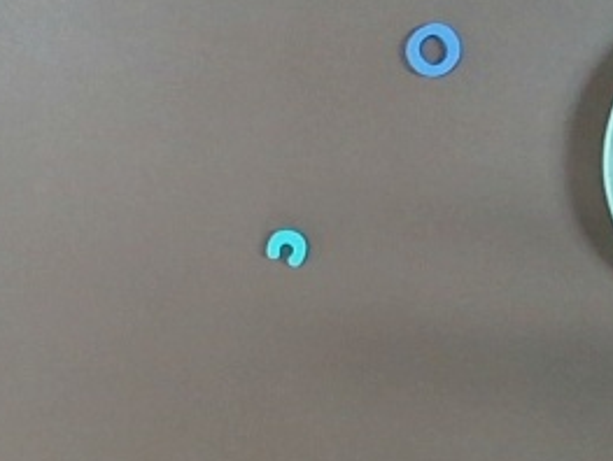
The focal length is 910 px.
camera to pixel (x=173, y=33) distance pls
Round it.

56 centimeters.

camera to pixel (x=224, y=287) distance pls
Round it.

59 centimeters.

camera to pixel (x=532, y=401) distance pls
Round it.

61 centimeters.

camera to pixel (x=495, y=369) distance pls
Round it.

61 centimeters.

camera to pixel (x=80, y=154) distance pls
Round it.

57 centimeters.

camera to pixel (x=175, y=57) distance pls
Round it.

56 centimeters.

